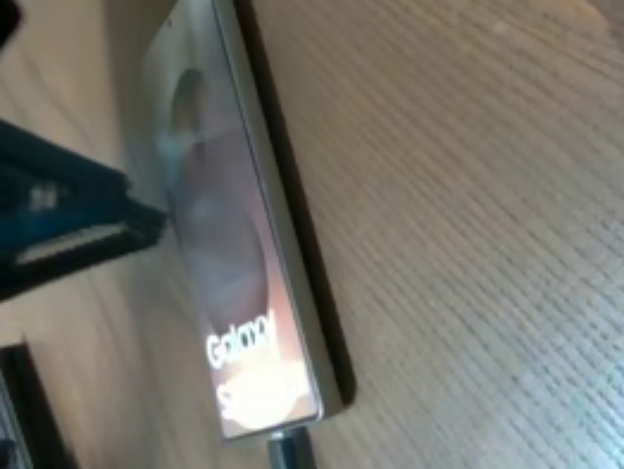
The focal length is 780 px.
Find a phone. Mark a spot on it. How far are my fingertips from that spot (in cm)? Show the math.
Where the fingertips would meet: pixel (348, 432), depth ~ 9.5 cm
Phone: pixel (232, 224), depth ~ 26.8 cm
Forward = object depth - fingertip depth = 26.8 - 9.5 = 17.3 cm
Right of the fingertips ~ -4.1 cm
Down from the fingertips ~ -0.9 cm
Total distance = sqrt(forward**2 + right**2 + down**2) = sqrt(17.3**2 + (-4.1)**2 + (-0.9)**2) = 17.8 cm
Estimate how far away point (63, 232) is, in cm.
27.2
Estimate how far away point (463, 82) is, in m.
0.191
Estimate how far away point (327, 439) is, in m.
0.244
